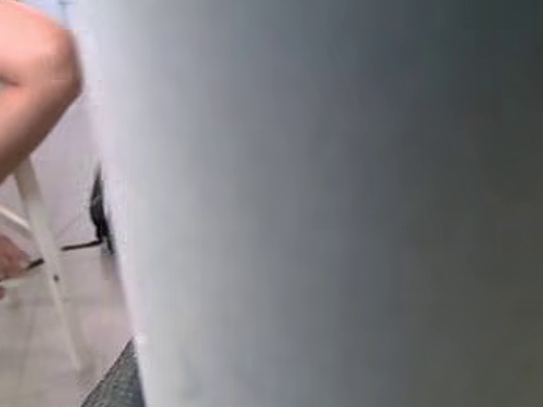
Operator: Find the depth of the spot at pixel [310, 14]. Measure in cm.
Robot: The distance between the lens and the spot at pixel [310, 14] is 4.2 cm.
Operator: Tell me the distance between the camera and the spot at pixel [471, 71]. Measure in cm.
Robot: Measured from the camera, the spot at pixel [471, 71] is 4.3 cm away.
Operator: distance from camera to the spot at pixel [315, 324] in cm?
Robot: Judging by eye, the spot at pixel [315, 324] is 5.2 cm from the camera.
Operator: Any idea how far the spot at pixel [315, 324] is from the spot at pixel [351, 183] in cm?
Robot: The spot at pixel [351, 183] lies at a distance from the spot at pixel [315, 324] of about 1.3 cm.
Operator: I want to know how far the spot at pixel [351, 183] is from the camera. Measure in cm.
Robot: Looking through the camera, the spot at pixel [351, 183] is about 4.7 cm away.
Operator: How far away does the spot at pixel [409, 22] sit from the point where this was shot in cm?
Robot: Measured from the camera, the spot at pixel [409, 22] is 4.2 cm away.
